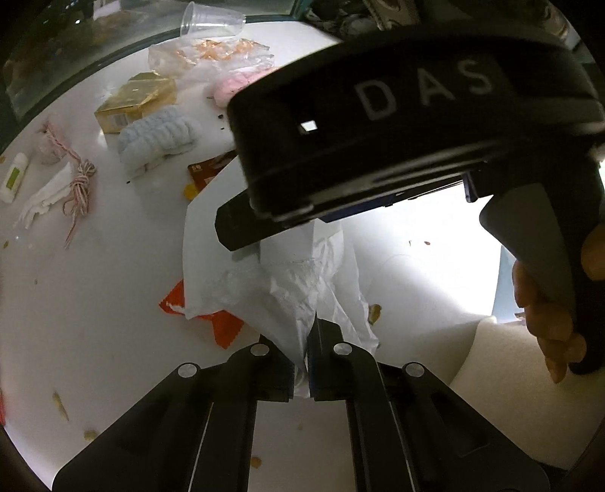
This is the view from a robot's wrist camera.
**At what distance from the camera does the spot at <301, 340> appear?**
Looks like 9 cm.

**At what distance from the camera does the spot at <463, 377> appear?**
Looks like 21 cm.

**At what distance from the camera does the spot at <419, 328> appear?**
Looks like 22 cm.

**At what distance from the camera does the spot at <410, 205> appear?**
Looks like 28 cm.

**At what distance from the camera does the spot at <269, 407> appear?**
Looks like 15 cm.

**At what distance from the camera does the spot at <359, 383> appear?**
Looks like 6 cm.

